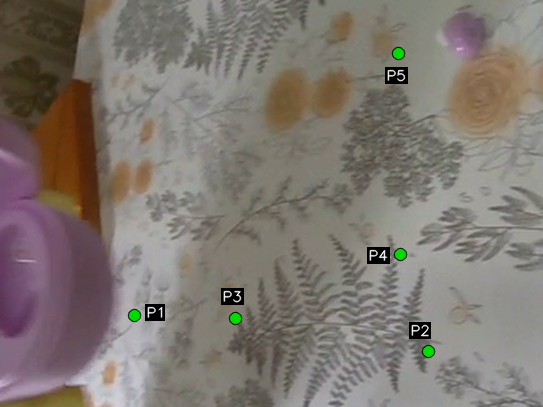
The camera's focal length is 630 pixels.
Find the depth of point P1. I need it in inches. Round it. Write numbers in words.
Twenty inches
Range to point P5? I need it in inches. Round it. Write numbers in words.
Thirteen inches
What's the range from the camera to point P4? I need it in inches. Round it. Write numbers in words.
Twelve inches
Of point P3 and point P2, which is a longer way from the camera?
Point P3
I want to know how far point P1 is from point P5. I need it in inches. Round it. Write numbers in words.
Twelve inches
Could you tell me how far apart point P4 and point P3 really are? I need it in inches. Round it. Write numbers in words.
Five inches
